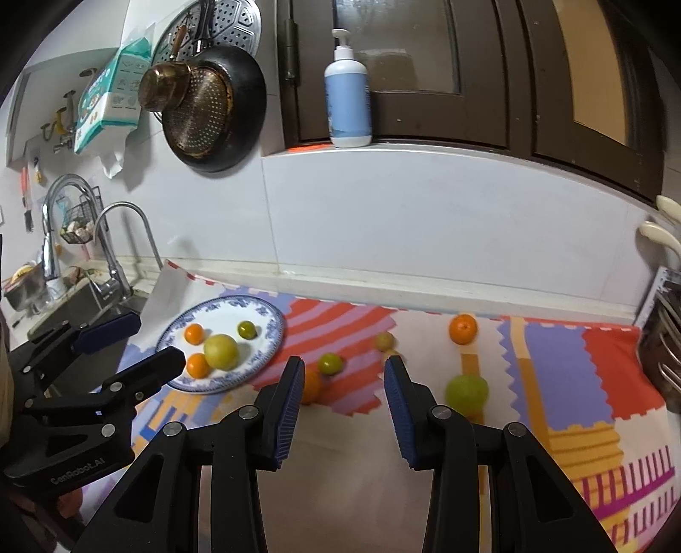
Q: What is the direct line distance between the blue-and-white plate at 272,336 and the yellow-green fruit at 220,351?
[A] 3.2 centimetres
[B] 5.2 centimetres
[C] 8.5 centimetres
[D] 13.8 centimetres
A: C
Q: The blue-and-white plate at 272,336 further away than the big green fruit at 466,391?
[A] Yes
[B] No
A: A
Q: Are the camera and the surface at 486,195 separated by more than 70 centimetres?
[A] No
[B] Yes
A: A
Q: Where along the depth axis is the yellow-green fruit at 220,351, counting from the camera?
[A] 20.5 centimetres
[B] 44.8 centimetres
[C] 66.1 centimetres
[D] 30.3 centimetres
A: D
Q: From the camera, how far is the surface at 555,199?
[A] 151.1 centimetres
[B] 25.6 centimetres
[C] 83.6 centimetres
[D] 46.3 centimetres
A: B
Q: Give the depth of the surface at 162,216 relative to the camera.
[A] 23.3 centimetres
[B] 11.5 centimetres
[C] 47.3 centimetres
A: C
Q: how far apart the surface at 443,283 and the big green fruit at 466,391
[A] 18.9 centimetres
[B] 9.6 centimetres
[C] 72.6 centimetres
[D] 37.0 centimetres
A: A
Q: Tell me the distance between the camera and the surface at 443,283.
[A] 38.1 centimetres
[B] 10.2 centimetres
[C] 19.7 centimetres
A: A
